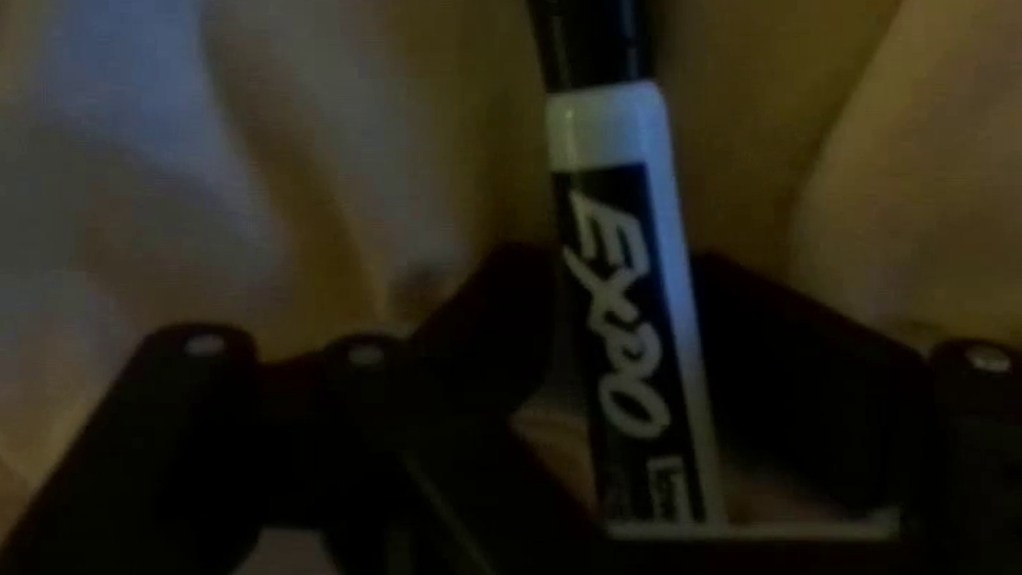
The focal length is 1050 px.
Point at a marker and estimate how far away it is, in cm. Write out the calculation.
Location: (627, 284)
Edges: (558, 219), (678, 202)
Apparent size = sqrt((678 - 558)**2 + (219 - 202)**2) = 121 px
Real size ~ 1.5 cm
Distance from the camera = focal length * real size / apparent size = 1050 * 1.5 / 121 = 13.0 cm
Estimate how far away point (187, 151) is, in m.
0.143
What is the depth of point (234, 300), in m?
0.152
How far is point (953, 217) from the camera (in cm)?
13.1
